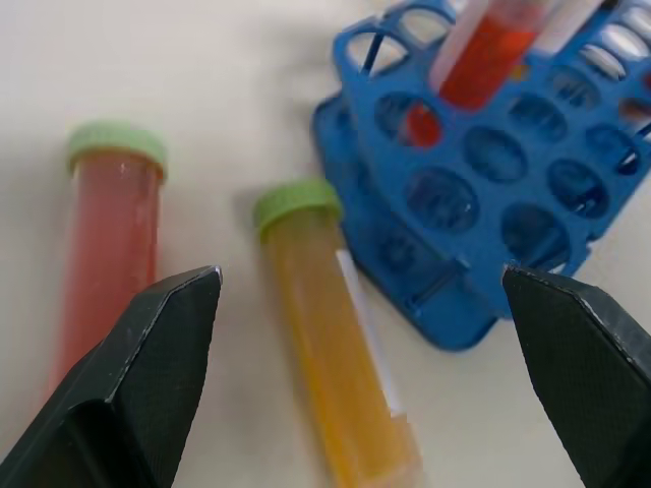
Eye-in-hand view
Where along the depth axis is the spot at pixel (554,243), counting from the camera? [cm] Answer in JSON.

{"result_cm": 15.9}

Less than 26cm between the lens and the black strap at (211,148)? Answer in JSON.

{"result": null}

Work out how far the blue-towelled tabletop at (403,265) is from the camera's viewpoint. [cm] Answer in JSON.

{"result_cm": null}

